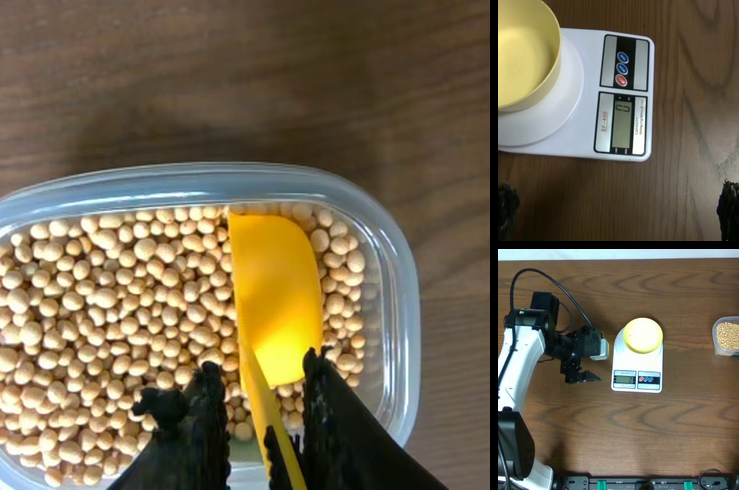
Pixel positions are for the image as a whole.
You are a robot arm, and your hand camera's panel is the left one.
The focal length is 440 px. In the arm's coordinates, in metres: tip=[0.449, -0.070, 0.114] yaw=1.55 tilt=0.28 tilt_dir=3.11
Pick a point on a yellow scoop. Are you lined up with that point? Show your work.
Yellow scoop: at (274, 306)
Spot straight below the gripper: (249, 324)
Gap right in the picture ~ 0.009 m
Gap up in the picture ~ 0.005 m
Picture right, in the arm's axes = (cos(yaw), sin(yaw)) = (cos(1.55), sin(1.55)) = (0.021, 1.000)
Picture up, in the arm's axes = (-sin(yaw), cos(yaw)) = (-1.000, 0.021)
Move = gap right * picture right + gap up * picture up = 0.009 * (0.021, 1.000) + 0.005 * (-1.000, 0.021) = (-0.005, 0.009) m
Target = tip + move = (0.449, -0.070) + (-0.005, 0.009) = (0.444, -0.061) m
Distance to move = sqrt((-0.005)**2 + 0.009**2) = 0.010 m
Lined up (within 0.02 m)? 0.010 < 0.02, so yes
